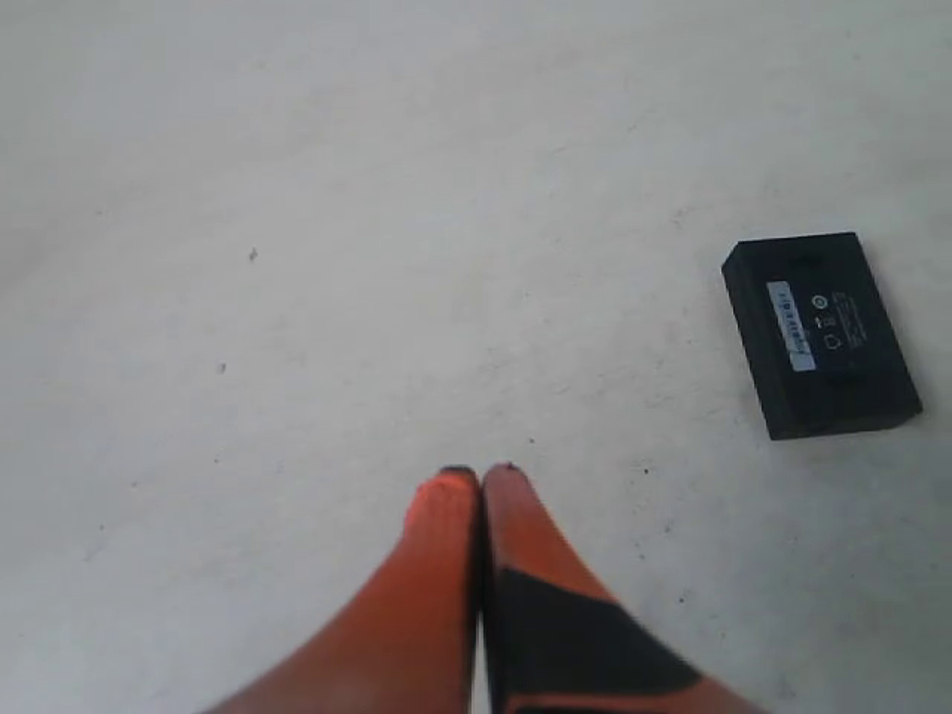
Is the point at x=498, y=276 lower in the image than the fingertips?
No.

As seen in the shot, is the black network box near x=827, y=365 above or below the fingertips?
In the shot, the black network box near x=827, y=365 is above the fingertips.

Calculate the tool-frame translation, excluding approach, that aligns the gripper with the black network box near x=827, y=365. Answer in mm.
The sideways and vertical offset from the gripper's axis to the black network box near x=827, y=365 is 138 mm right and 46 mm down.

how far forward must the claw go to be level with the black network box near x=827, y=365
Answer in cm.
Projected onto the approach axis, the distance from the fingertips to the black network box near x=827, y=365 comes to 16.8 cm.

